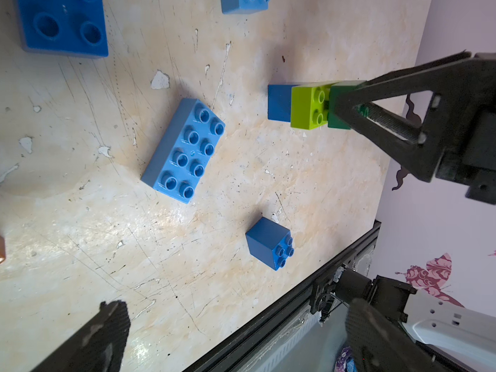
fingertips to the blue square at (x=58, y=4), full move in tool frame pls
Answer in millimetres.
Move 74 mm to the left, 105 mm up and 57 mm forward.

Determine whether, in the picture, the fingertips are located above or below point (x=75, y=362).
In the picture, the fingertips are above point (x=75, y=362).

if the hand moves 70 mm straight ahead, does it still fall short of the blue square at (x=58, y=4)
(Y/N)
N.

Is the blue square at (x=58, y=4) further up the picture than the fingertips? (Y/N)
Y.

